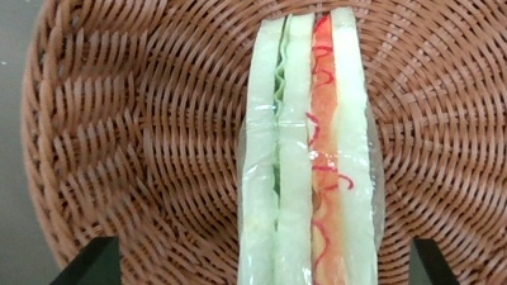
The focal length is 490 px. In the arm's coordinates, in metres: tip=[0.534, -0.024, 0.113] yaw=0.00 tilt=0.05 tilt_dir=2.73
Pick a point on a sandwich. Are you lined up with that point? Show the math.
Sandwich: pixel (308, 198)
Going straight down, the gripper lands at: (272, 228)
Error right in the image ≈ 0.013 m
Error up in the image ≈ 0.009 m
Image right, in the arm's axes = (cos(yaw), sin(yaw)) = (cos(0.00), sin(0.00)) = (1.000, 0.000)
Image up, in the arm's axes = (-sin(yaw), cos(yaw)) = (0.000, 1.000)
Move = error right × image right + error up × image up = 0.013 × (1.000, 0.000) + 0.009 × (0.000, 1.000) = (0.013, 0.009) m
Target = tip + move = (0.534, -0.024) + (0.013, 0.009) = (0.547, -0.015) m
Distance to move = √(0.013² + 0.009²) = 0.016 m
Lined up (within 0.02 m)? 0.016 < 0.02, so yes
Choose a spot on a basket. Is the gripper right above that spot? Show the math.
Basket: pixel (137, 82)
Going straight down, the gripper lands at: (272, 228)
Error right in the image ≈ -0.082 m
Error up in the image ≈ 0.041 m
Image right, in the arm's axes = (cos(yaw), sin(yaw)) = (cos(0.00), sin(0.00)) = (1.000, 0.000)
Image up, in the arm's axes = (-sin(yaw), cos(yaw)) = (0.000, 1.000)
Move = error right × image right + error up × image up = -0.082 × (1.000, 0.000) + 0.041 × (0.000, 1.000) = (-0.082, 0.041) m
Target = tip + move = (0.534, -0.024) + (-0.082, 0.041) = (0.452, 0.017) m
Distance to move = √((-0.082)² + 0.041²) = 0.092 m
Lined up (within 0.02 m)? 0.092 ≥ 0.02, so no
